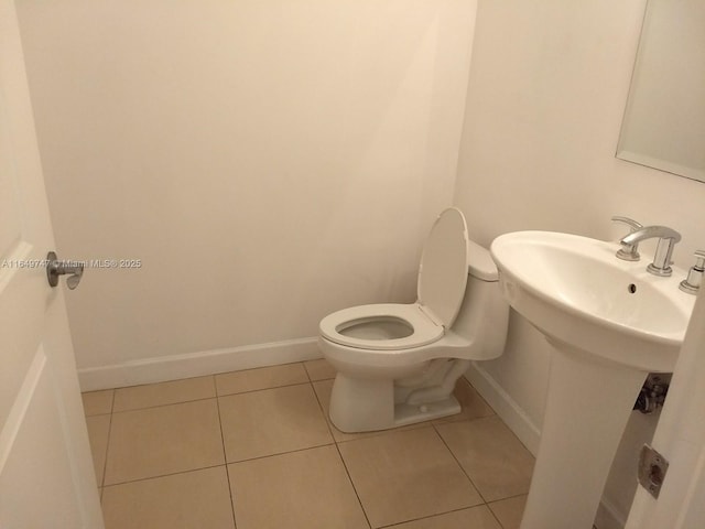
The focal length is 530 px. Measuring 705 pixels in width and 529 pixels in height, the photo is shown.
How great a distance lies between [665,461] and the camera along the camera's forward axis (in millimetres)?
571

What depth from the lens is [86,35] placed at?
1.75 m

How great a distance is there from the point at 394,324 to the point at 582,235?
81cm

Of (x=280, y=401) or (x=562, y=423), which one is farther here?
(x=280, y=401)

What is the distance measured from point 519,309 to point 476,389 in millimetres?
1206

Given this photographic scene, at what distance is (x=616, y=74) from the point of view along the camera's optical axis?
4.82 feet

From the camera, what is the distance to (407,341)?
74.8 inches

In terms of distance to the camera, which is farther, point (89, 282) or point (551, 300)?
point (89, 282)

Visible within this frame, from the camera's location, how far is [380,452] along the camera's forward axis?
76.4 inches

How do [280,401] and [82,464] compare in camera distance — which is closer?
[82,464]

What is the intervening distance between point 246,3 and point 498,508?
1.91 metres

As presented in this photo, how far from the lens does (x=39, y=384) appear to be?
90cm

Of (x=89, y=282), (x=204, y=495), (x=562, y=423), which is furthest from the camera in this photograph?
(x=89, y=282)

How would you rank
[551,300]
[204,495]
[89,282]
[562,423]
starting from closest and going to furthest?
[551,300] → [562,423] → [204,495] → [89,282]

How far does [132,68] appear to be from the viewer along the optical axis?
71.9 inches

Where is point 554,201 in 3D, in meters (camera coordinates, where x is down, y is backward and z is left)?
(-0.21, -1.74, -0.66)

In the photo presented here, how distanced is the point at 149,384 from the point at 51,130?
1078mm

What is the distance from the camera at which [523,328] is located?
198 centimetres

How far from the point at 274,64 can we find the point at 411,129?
61 cm

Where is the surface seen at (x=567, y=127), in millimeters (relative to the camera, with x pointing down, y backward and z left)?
(-429, -1661, -673)

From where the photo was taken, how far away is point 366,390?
6.48 ft

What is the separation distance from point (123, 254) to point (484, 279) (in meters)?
1.36

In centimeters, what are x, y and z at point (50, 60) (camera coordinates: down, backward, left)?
(-67, -174, 99)
